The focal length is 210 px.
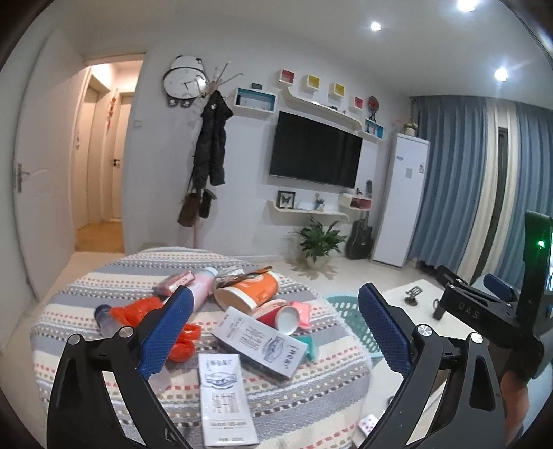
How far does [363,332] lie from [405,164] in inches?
91.18

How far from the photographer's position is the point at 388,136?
2416mm

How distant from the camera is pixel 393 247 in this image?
2.428 metres

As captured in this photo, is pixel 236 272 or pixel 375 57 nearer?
pixel 236 272

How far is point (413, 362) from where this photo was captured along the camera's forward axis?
55 millimetres

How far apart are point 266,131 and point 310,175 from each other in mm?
623

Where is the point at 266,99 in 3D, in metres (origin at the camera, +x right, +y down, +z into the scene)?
(-0.090, -1.168, 1.684)

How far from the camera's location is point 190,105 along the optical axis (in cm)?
148.9

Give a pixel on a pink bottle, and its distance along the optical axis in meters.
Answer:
(202, 287), 0.354 meters

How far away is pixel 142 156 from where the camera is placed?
4.830 feet

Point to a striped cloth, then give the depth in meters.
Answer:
[104,276], 0.348 meters

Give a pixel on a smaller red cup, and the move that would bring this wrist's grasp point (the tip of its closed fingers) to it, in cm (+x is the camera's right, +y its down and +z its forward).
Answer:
[281,316], offset (0.7, 9.8, 17.2)

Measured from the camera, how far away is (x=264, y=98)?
167.2 centimetres

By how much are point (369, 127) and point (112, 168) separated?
379.3 centimetres

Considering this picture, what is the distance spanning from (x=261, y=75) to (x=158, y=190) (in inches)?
55.46

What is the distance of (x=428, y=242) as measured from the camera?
2296 mm

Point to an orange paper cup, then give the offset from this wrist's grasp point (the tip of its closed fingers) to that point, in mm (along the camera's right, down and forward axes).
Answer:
[247,290], offset (-50, 73, 226)

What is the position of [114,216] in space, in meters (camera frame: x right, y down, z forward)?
(-2.663, -0.193, 2.747)

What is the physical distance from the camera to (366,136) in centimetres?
227.7

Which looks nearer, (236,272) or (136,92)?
(236,272)

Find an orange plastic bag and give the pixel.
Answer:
[145, 309]
